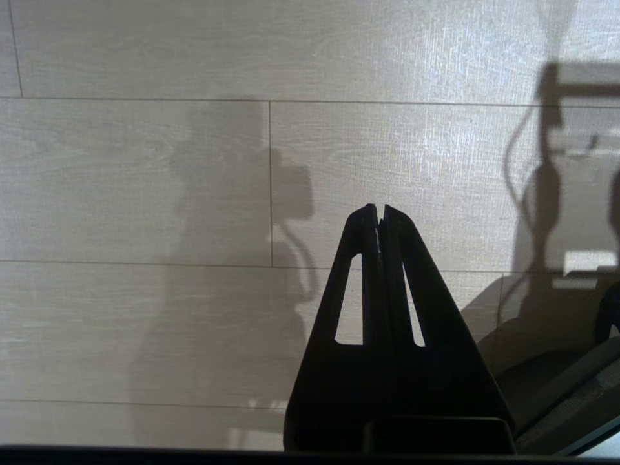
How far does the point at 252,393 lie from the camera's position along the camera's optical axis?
1.842ft

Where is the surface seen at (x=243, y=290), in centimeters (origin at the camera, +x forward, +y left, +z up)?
(53.3, 8.1, -7.3)

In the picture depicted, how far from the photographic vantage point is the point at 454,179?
479 millimetres

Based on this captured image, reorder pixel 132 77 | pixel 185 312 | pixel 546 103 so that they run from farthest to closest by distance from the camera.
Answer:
pixel 185 312, pixel 132 77, pixel 546 103

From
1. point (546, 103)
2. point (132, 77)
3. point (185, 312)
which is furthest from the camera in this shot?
point (185, 312)

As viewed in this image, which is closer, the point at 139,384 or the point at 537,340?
the point at 537,340

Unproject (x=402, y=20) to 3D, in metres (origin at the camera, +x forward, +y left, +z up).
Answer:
(0.449, -0.101, 0.230)

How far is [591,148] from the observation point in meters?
0.46

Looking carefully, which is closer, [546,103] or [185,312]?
[546,103]

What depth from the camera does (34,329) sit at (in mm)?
573

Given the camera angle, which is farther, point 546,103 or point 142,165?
point 142,165

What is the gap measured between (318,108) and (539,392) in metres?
0.36

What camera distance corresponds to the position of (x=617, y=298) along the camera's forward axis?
443 millimetres

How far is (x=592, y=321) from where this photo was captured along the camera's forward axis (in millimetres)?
497

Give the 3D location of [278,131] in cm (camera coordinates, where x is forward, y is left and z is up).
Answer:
(48.8, 3.5, 11.7)

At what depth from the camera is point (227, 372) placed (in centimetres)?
55.9

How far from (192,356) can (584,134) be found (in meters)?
0.55

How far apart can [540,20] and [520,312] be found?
33.6cm

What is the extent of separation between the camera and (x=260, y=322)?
0.54 m

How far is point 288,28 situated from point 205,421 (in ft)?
1.66

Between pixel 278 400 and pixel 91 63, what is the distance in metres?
0.47

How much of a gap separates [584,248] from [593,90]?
18.2 cm

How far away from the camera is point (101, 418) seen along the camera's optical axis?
1.939 ft
